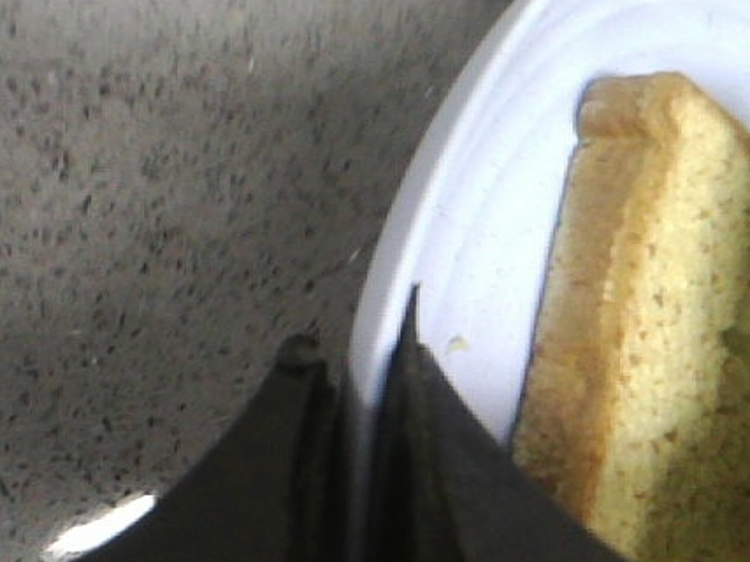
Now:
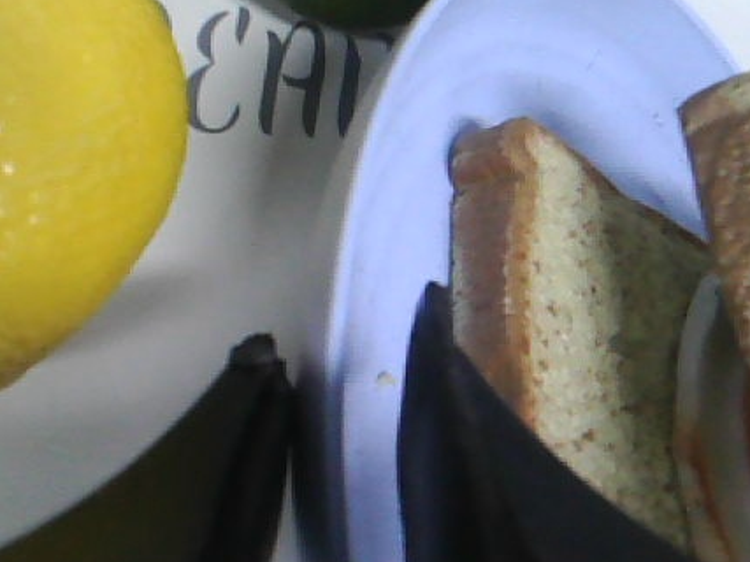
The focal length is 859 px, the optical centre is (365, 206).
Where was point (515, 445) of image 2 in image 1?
on the gripper
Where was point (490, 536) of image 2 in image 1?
on the gripper
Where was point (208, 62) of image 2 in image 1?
out of view
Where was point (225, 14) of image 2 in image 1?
out of view
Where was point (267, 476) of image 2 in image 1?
on the gripper
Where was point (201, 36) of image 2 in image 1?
out of view
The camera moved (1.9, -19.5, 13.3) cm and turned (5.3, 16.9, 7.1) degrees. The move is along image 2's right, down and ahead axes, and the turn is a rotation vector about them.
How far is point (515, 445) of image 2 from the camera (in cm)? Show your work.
Match in image 1: it moves with the camera, so can't triangulate
Estimated depth ≈ 9.1 cm
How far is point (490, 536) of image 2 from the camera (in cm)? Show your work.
Match in image 1: it moves with the camera, so can't triangulate
Estimated depth ≈ 7.8 cm
